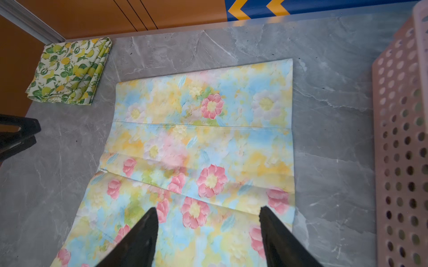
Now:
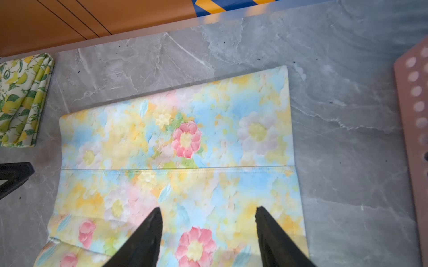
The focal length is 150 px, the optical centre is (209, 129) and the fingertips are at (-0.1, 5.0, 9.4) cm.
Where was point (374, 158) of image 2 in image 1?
[350, 128]
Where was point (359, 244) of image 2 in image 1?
[332, 185]
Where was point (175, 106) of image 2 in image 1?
[206, 81]
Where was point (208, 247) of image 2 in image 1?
[221, 179]
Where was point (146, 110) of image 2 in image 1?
[183, 83]
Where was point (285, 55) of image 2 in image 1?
[293, 53]
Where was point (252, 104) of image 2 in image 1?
[264, 84]
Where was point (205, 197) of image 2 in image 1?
[222, 146]
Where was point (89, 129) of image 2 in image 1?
[138, 94]
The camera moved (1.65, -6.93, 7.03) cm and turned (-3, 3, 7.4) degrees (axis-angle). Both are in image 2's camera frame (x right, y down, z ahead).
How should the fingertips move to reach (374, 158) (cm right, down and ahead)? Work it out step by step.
Match in image 1: (350, 128)
Lens distortion: small
Corrected for the turn = (350, 128) rotated by (3, -3, -7.4) degrees = (335, 103)
Disparity in y = 103 - 158 = -55 px
Pixels from centre = 103 - 129 = -26 px
Depth = (focal length * move down - pixels from centre * move ahead) / disparity = (150 * (-6.93) - (-26) * 7.03) / (-55) = (-1039.5 - (-182.78)) / (-55) = -856.72 / (-55) = 15.6 cm
Right of the camera = (x - centre x) * depth / focal length = (374 - 209) * 15.6 / 150 = 17.2 cm
Down from the camera = (y - centre y) * depth / focal length = (158 - 129) * 15.6 / 150 = 3.0 cm
Offset = (right, down, depth) - fingertips = (17.2, 3.0, 15.6) - (-0.1, 5.0, 9.4) = (17.3, -2.0, 6.2) cm
Between the fingers? no
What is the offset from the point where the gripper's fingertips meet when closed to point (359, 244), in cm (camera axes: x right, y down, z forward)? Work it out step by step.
Match in image 1: (332, 185)
Lens distortion: small
Corrected for the turn = (332, 185) rotated by (3, -3, -7.4) degrees = (323, 159)
Disparity in y = 159 - 244 = -85 px
Pixels from centre = 159 - 129 = 30 px
Depth = (focal length * move down - pixels from centre * move ahead) / disparity = (150 * (-6.93) - 30 * 7.03) / (-85) = (-1039.5 - 210.9) / (-85) = -1250.4 / (-85) = 14.7 cm
Right of the camera ~ 14.7 cm
Down from the camera ~ 10.6 cm
Offset = (right, down, depth) - fingertips = (14.7, 10.6, 14.7) - (-0.1, 5.0, 9.4) = (14.8, 5.6, 5.3) cm
Between the fingers? no
